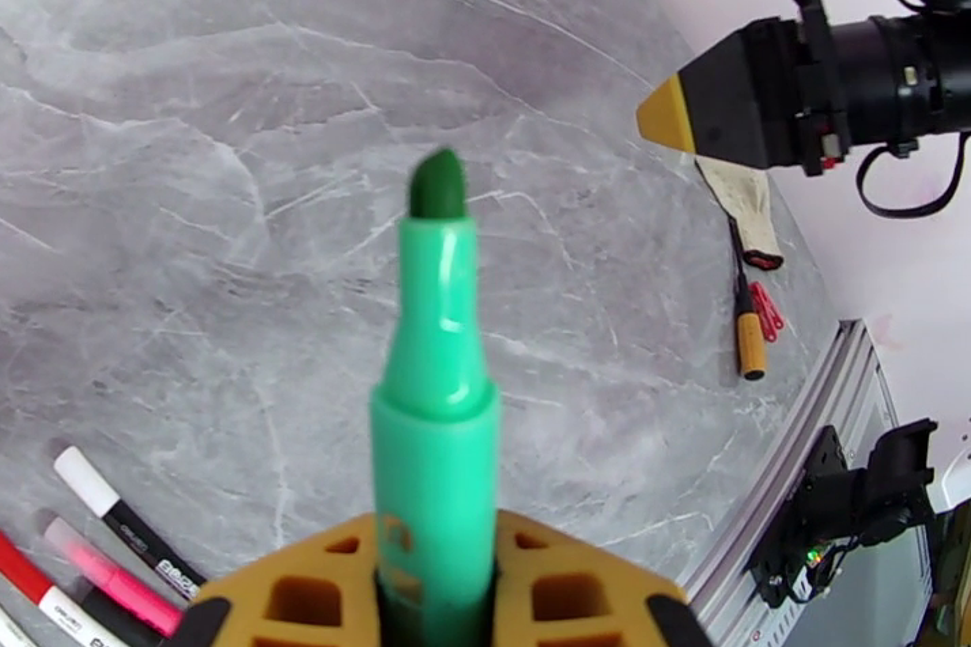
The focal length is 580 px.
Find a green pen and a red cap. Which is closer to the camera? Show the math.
Green pen: at (437, 398), depth ≈ 5.5 cm
Red cap: at (25, 572), depth ≈ 15.9 cm
Depths: 5.5 < 15.9
Answer: green pen
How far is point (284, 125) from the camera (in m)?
0.313
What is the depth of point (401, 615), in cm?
6.2
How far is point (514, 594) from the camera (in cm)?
6.4
